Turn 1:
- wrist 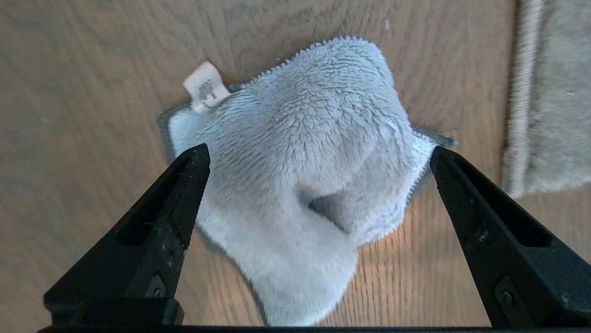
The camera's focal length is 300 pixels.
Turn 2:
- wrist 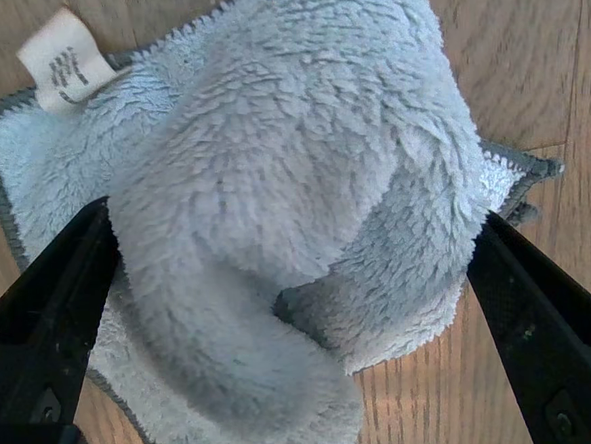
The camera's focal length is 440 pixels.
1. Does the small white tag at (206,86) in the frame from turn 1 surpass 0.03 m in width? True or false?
False
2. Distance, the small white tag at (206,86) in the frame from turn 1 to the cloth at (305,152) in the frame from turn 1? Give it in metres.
Somewhere around 0.065 m.
